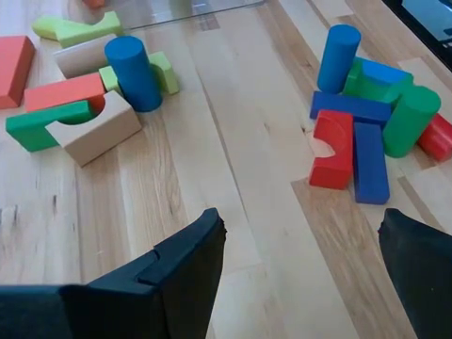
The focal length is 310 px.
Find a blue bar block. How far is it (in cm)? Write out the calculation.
Position in the image: (124, 48)
Edges: (119, 36), (147, 110)
Size in the image = √((147 − 119)² + (110 − 36)²) = 79 px
Actual size ≈ 6.5 cm
Distance from the camera = focal length × actual size ÷ size in the image = 310 × 6.5 ÷ 79 = 25.5 cm
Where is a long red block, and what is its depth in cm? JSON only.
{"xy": [3, 78], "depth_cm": 27.9}
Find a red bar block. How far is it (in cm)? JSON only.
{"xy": [443, 140], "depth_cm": 25.9}
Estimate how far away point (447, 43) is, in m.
0.378
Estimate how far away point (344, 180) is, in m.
0.242
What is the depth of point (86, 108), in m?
0.248
